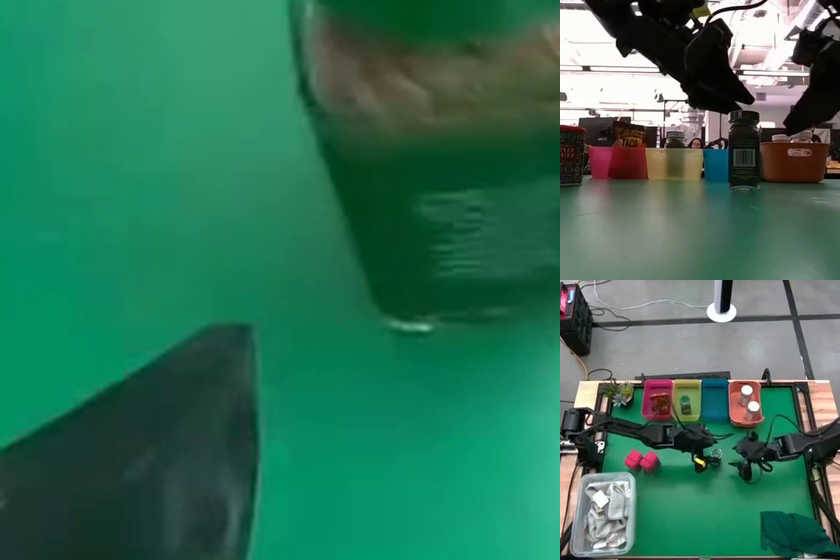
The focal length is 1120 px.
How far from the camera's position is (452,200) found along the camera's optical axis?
0.482 ft

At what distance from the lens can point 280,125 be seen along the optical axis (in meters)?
0.225

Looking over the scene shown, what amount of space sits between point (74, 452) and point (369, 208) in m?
0.078

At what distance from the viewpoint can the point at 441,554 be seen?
187 millimetres

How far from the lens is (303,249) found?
213 millimetres

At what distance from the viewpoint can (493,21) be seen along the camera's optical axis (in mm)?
111

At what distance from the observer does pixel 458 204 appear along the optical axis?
148 millimetres

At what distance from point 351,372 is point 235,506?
0.105 m

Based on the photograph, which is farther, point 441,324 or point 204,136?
point 204,136

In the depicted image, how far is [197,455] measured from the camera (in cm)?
8.9

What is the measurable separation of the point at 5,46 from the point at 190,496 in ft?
0.587

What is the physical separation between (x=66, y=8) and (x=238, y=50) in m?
0.041

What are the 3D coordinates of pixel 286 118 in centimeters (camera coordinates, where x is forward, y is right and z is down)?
(22.5, 0.2, -3.3)

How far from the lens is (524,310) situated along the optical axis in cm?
19.3

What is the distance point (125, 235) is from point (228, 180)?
22 millimetres

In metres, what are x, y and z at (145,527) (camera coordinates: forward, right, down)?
(0.080, -0.009, 0.017)

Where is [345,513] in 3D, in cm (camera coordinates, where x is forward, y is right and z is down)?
(19.3, 1.2, 3.9)

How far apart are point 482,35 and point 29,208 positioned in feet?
0.447

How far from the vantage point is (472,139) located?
5.17 inches
